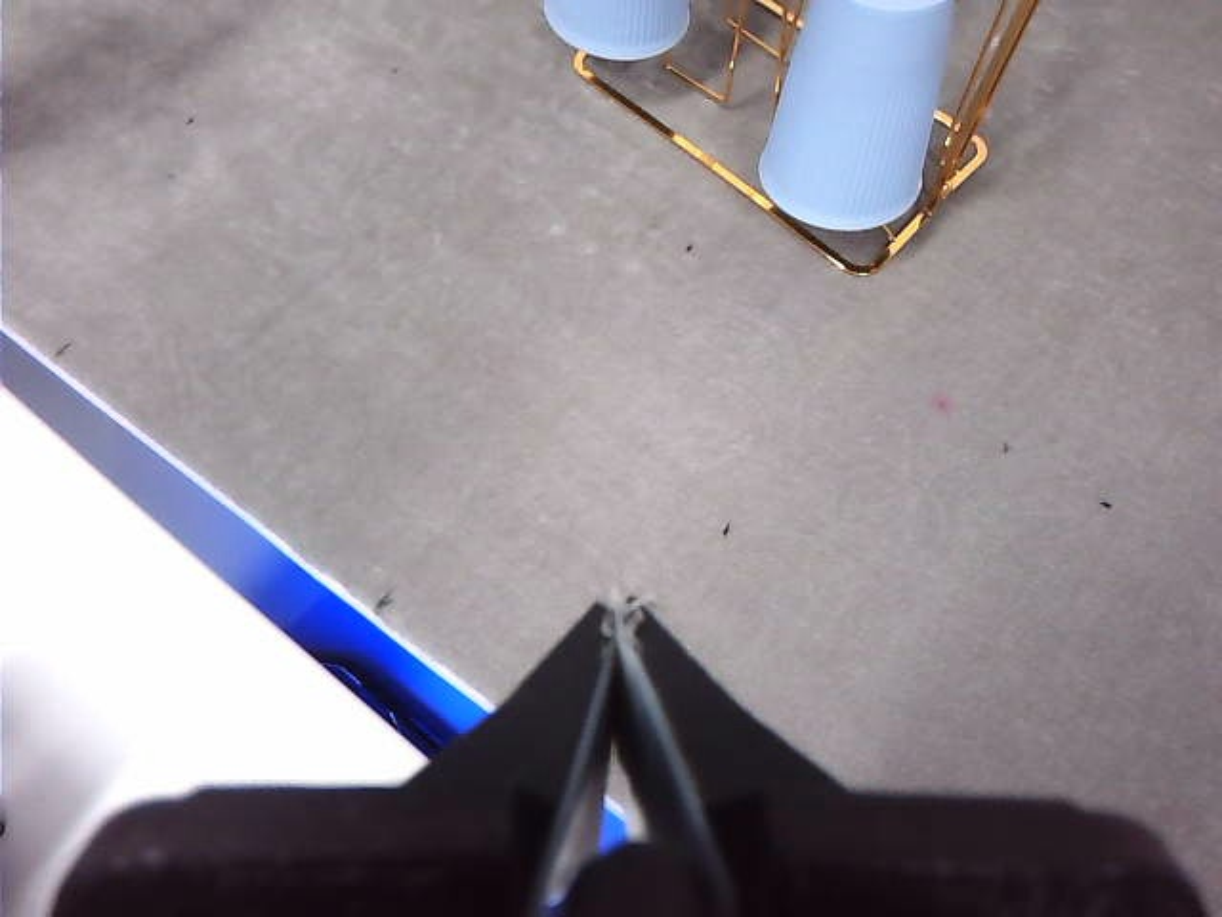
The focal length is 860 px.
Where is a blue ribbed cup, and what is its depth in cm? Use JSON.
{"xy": [842, 163], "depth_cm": 40.4}
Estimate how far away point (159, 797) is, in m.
0.357
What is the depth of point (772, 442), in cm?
43.2
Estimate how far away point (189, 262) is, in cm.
46.0
